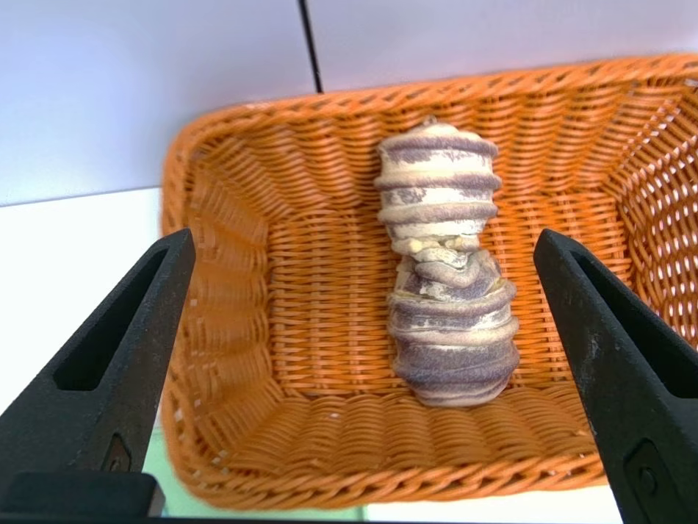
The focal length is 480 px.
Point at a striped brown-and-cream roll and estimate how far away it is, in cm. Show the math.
Location: (443, 267)
Opposite edges: (434, 120), (460, 406)
Size in the image = √((460 − 434)² + (406 − 120)²) = 287 px
Physical size ≈ 15.0 cm
Distance = focal length × physical size / size in the image = 480 × 15.0 / 287 = 25.1 cm
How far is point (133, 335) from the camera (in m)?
0.08
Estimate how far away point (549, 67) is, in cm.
25.4
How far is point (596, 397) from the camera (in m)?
0.09
